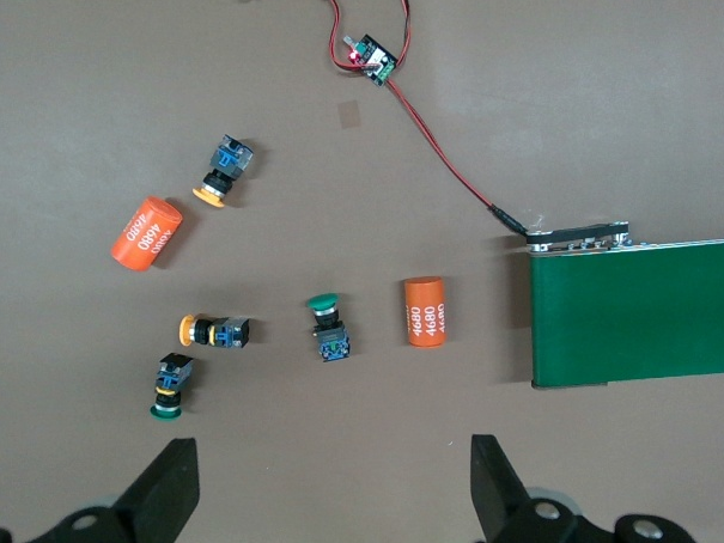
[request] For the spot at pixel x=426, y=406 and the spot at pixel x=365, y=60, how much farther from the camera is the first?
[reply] about 80 mm
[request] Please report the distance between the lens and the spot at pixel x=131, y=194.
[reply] about 571 mm
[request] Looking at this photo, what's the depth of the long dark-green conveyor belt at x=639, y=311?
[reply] about 502 mm
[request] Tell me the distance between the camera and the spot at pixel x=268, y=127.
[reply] about 551 mm
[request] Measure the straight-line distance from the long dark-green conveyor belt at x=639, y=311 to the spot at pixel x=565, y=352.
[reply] about 91 mm
